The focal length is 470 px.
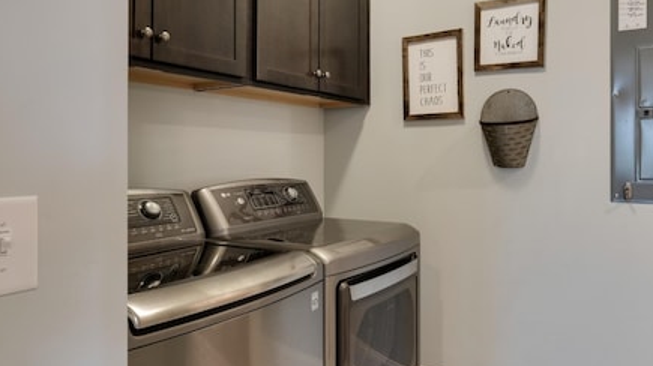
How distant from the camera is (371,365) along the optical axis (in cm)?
165

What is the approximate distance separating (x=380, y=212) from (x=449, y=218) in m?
0.36

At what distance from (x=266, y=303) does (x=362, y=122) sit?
1.38 metres

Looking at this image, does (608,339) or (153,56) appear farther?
(608,339)

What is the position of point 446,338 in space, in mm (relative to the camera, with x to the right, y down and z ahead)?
(565, 720, 2204)

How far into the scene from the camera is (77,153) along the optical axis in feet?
2.17

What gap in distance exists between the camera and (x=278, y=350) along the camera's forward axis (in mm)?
1258

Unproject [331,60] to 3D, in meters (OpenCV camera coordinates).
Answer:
(0.02, -0.55, 2.10)

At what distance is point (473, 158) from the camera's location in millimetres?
2081

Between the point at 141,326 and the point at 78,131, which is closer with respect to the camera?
the point at 78,131

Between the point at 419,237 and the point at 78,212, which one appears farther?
the point at 419,237

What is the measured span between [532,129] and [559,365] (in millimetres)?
979

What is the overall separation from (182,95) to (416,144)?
1.06m

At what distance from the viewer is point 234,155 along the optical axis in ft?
6.96

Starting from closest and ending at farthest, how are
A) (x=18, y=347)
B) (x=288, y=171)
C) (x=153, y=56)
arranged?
1. (x=18, y=347)
2. (x=153, y=56)
3. (x=288, y=171)

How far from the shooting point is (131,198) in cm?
161

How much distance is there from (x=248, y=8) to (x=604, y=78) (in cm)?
140

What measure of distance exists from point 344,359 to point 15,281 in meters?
1.06

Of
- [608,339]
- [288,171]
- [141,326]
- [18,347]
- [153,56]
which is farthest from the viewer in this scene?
[288,171]

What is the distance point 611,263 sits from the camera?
5.82 ft

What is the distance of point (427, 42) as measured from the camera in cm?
216

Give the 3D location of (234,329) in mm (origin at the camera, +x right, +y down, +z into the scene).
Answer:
(-203, 331, 1130)

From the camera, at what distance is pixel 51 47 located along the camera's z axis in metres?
0.63
